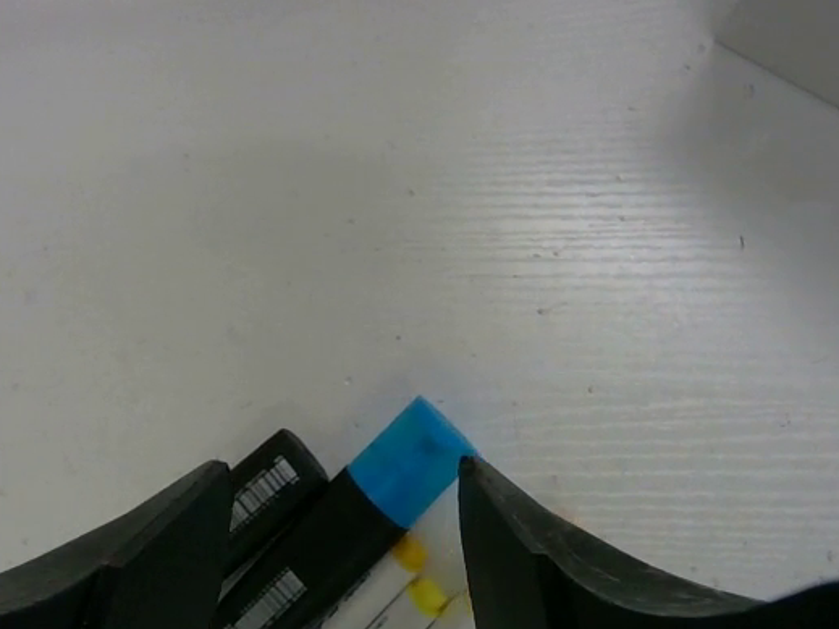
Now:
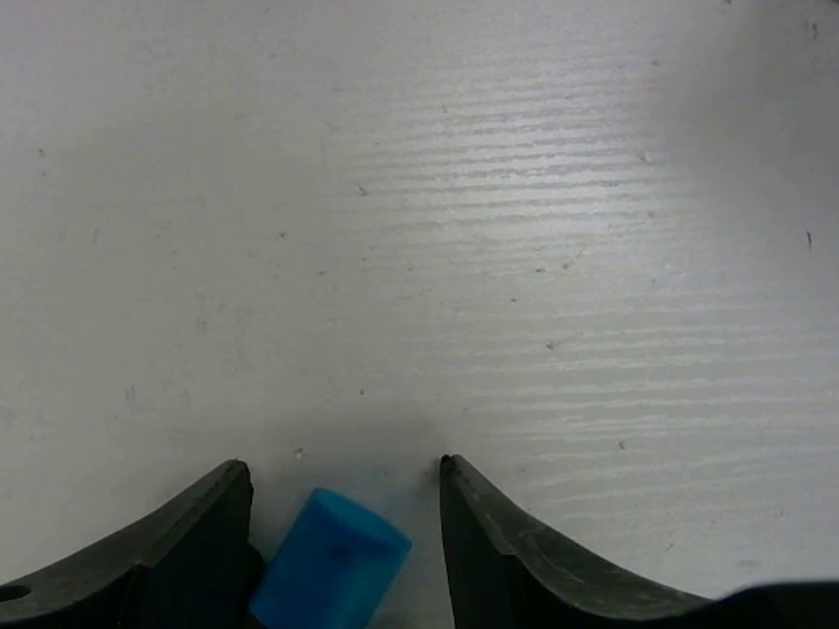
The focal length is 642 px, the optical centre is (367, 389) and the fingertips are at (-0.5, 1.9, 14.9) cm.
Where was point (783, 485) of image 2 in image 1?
[714, 429]
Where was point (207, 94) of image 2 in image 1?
[302, 121]
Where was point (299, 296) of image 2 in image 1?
[359, 266]
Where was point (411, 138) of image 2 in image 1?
[448, 156]
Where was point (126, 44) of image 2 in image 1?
[238, 83]
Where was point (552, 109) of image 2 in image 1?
[552, 139]
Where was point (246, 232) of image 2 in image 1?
[324, 219]
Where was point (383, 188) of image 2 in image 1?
[426, 191]
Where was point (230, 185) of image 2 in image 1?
[314, 185]
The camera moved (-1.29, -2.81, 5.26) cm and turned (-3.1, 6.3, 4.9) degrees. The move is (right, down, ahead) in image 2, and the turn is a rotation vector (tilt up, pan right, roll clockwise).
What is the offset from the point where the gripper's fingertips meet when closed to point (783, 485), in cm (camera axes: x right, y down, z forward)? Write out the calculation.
In image 1: (714, 429)
Lens distortion: small
Corrected for the turn = (714, 429) rotated by (3.1, -6.3, -4.9) degrees = (628, 368)
Parallax in x = 628 - 783 = -155 px
Pixels from centre = 628 - 367 = 261 px
Depth = (focal length · move right - pixels from centre · move ahead) / parallax = (642 · (-1.29) - 261 · 5.26) / (-155) = (-828.18 - 1372.86) / (-155) = -2201.04 / (-155) = 14.2 cm
Right of the camera = (x - centre x) · depth / focal length = (783 - 367) · 14.2 / 642 = 9.2 cm
Down from the camera = (y - centre y) · depth / focal length = (485 - 389) · 14.2 / 642 = 2.1 cm
Offset = (right, down, depth) - fingertips = (9.2, 2.1, 14.2) - (-0.5, 1.9, 14.9) = (9.7, 0.2, -0.7) cm
Between the fingers? no
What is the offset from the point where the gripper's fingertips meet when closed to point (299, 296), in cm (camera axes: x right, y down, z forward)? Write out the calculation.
In image 1: (359, 266)
Lens distortion: small
Corrected for the turn = (359, 266) rotated by (3.1, -6.3, -4.9) degrees = (275, 233)
Parallax in y = 233 - 296 = -63 px
Pixels from centre = 233 - 389 = -156 px
Depth = (focal length · move down - pixels from centre · move ahead) / parallax = (642 · (-2.81) - (-156) · 5.26) / (-63) = (-1804.02 - (-820.56)) / (-63) = -983.46 / (-63) = 15.6 cm
Right of the camera = (x - centre x) · depth / focal length = (299 - 367) · 15.6 / 642 = -1.7 cm
Down from the camera = (y - centre y) · depth / focal length = (296 - 389) · 15.6 / 642 = -2.3 cm
Offset = (right, down, depth) - fingertips = (-1.7, -2.3, 15.6) - (-0.5, 1.9, 14.9) = (-1.2, -4.2, 0.7) cm
Between the fingers? no
